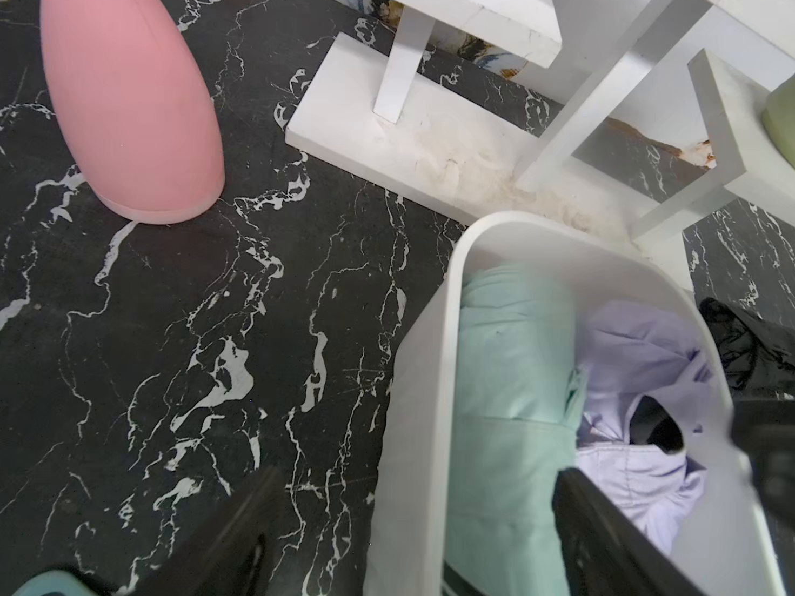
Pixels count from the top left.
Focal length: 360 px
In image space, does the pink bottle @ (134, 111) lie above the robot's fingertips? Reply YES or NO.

YES

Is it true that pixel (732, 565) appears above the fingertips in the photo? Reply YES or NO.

NO

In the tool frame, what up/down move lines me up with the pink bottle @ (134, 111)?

up: 78mm

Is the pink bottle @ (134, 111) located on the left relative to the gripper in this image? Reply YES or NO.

YES

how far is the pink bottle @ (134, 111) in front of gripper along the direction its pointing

134mm

